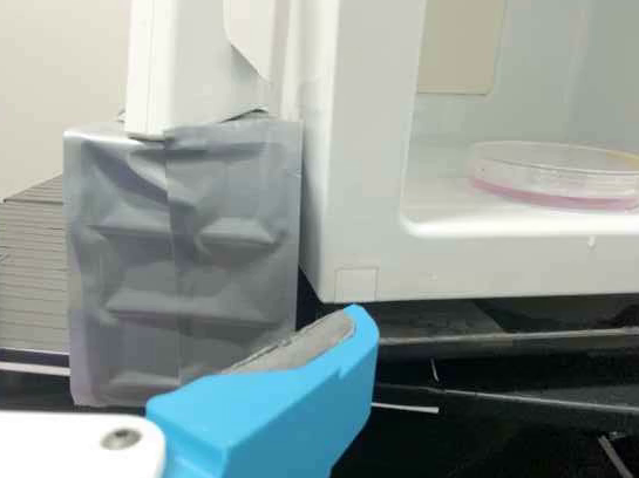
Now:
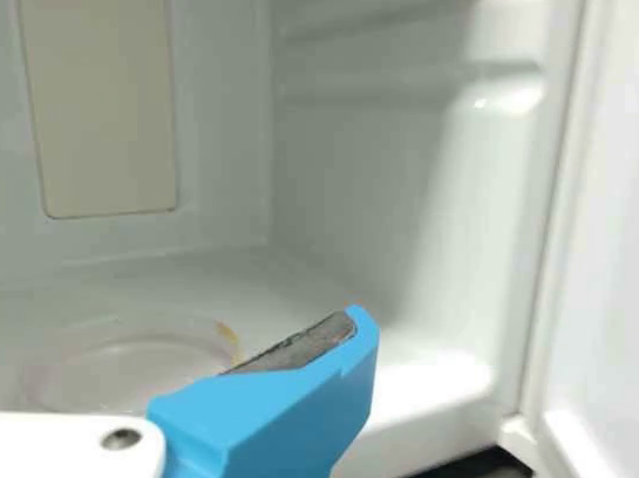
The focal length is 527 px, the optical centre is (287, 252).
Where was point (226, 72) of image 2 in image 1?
out of view
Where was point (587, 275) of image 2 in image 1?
out of view
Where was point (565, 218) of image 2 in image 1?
out of view
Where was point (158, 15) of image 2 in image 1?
out of view
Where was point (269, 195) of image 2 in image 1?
[577, 85]
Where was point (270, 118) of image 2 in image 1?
[594, 10]
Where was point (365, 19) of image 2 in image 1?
out of view
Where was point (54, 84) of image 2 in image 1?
out of view
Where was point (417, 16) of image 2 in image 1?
out of view
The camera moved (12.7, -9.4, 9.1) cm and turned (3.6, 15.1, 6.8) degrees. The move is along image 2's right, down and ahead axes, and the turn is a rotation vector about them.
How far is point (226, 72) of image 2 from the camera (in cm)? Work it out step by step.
In image 1: out of view, so can't triangulate
Depth ≈ 41.0 cm
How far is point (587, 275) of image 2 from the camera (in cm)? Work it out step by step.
In image 1: out of view, so can't triangulate
Depth ≈ 21.4 cm
